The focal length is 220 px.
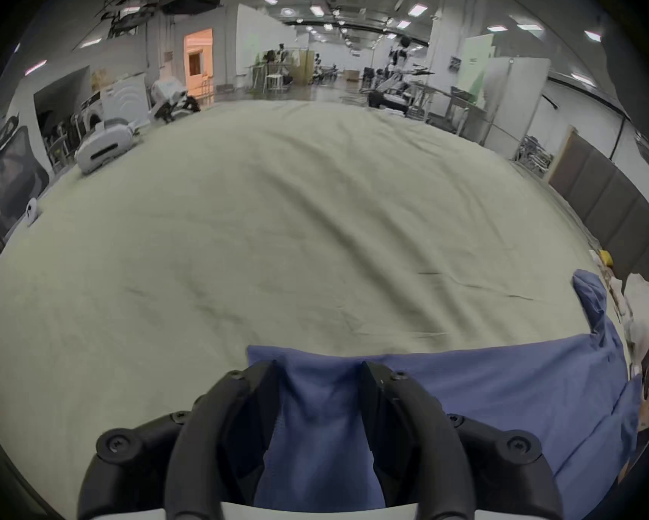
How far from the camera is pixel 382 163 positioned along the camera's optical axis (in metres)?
0.295

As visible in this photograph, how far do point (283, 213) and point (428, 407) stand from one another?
0.579 ft

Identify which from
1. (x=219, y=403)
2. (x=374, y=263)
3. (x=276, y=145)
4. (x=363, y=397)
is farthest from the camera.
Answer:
(x=276, y=145)

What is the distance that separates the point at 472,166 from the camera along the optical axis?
39.8 cm

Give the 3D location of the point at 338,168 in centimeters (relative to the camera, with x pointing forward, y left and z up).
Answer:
(26.2, -1.8, 11.9)

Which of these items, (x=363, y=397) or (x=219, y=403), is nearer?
(x=219, y=403)

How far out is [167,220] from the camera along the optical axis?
6.76 inches

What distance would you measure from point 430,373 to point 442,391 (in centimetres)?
1.6

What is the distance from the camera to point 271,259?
15.3cm

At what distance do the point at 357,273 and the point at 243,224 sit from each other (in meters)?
0.104

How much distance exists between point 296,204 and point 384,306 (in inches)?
4.83

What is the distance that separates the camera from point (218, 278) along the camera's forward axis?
13.7 centimetres

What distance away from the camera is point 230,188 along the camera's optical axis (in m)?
0.211

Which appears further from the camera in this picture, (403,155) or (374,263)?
(403,155)

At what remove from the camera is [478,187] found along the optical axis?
0.316 meters

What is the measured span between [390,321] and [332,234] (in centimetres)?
8.3

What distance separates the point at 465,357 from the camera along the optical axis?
0.418 ft

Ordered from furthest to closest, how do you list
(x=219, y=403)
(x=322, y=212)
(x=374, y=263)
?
1. (x=322, y=212)
2. (x=374, y=263)
3. (x=219, y=403)

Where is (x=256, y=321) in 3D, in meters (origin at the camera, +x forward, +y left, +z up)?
(0.121, 0.040, -0.037)

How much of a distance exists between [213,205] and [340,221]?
124 millimetres

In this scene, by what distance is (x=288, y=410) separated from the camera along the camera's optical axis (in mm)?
107

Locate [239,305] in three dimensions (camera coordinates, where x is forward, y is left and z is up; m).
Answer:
(0.126, 0.054, -0.028)

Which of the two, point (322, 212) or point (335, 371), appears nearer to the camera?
point (335, 371)
